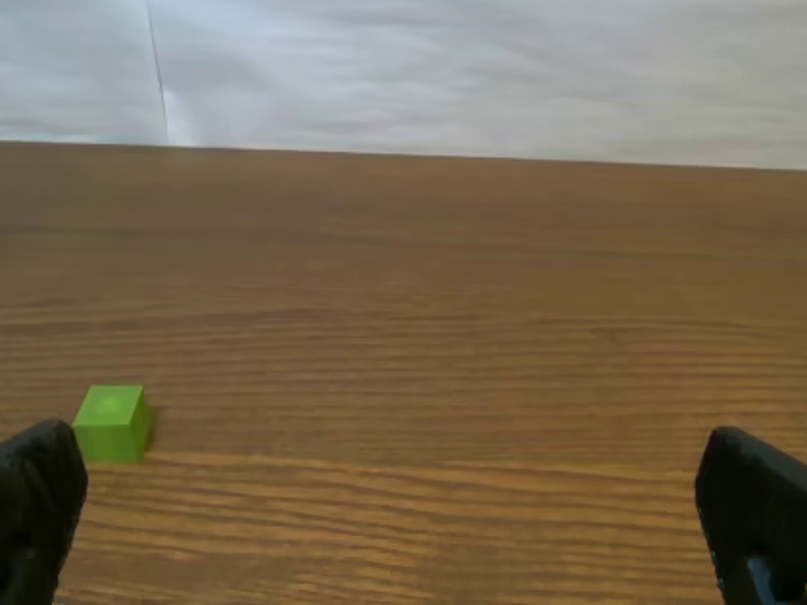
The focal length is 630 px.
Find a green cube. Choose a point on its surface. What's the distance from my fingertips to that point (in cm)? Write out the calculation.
Where the fingertips would meet: pixel (389, 459), depth ≈ 9.9 cm
Green cube: pixel (114, 423), depth ≈ 29.6 cm
Forward = object depth - fingertip depth = 29.6 - 9.9 = 19.7 cm
Right of the fingertips ≈ -12.9 cm
Down from the fingertips ≈ 4.4 cm
Straight-line distance = √(forward² + right² + down²) = √(19.7² + (-12.9)² + 4.4²) = 24.0 cm
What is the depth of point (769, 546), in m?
0.081
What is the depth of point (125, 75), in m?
0.605
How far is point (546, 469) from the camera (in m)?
0.307
